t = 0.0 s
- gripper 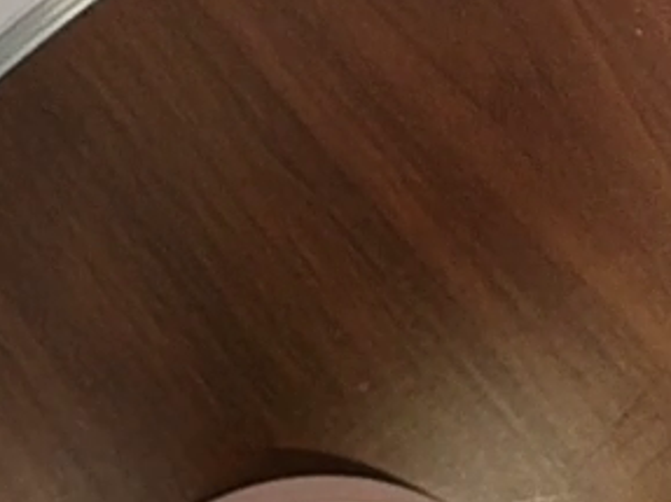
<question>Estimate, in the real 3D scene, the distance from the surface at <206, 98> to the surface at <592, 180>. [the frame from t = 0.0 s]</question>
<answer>They're about 83 mm apart.</answer>
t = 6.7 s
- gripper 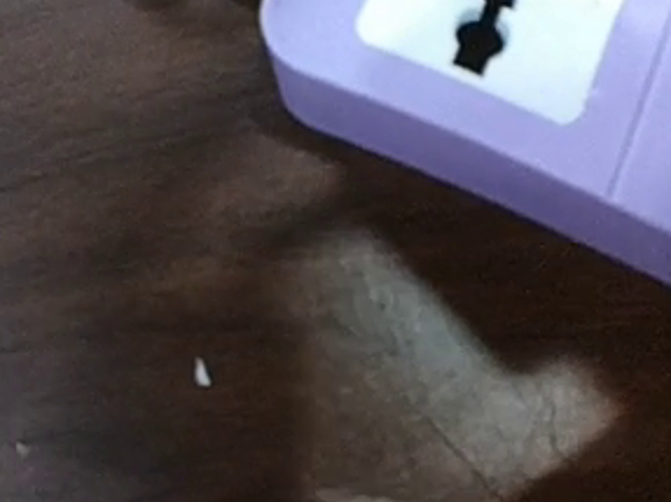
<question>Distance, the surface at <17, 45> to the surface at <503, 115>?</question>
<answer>The distance is about 96 mm.</answer>
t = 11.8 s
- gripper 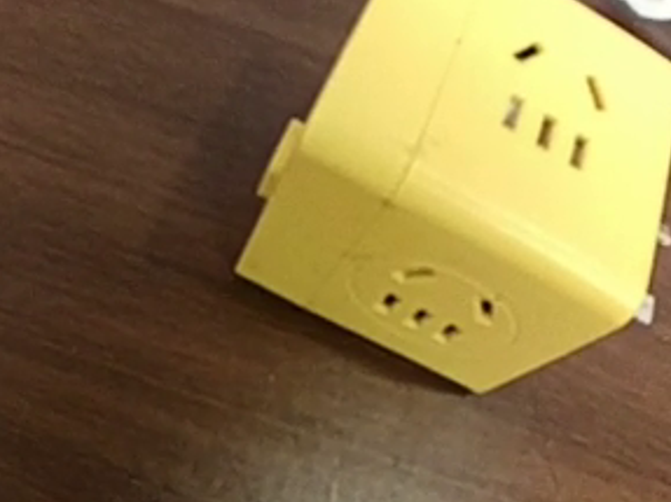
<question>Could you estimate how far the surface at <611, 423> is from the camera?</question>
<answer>Depth: 177 mm.</answer>
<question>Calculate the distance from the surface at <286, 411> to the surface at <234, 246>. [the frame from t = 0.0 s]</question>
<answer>Roughly 34 mm in a straight line.</answer>
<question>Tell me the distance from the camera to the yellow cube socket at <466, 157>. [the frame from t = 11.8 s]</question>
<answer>It's 117 mm away.</answer>
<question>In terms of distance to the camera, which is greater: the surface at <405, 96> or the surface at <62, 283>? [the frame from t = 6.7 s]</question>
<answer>The surface at <62, 283> is farther.</answer>
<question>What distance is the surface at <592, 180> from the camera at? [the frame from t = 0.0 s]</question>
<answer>Roughly 166 mm.</answer>
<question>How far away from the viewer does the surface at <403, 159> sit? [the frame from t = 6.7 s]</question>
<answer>134 mm from the camera.</answer>
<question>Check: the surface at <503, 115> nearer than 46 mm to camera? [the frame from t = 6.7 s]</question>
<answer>No.</answer>
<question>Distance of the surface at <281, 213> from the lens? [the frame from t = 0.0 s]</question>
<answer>That's 158 mm.</answer>
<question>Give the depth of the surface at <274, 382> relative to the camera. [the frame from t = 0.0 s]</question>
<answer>It's about 153 mm away.</answer>
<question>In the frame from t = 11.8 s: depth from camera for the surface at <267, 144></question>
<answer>I'd say 178 mm.</answer>
